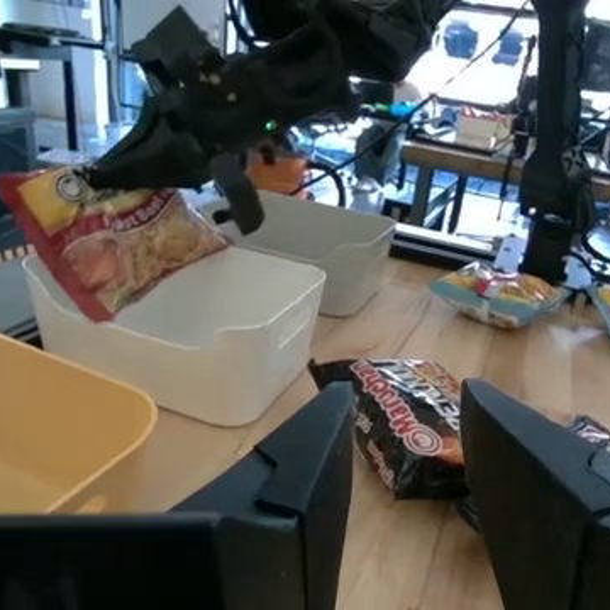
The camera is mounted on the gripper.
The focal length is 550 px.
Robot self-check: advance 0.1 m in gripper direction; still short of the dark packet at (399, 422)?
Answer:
yep
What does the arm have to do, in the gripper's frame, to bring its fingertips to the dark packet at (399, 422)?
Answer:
0.017 m to the right, 0.122 m down, 0.195 m forward
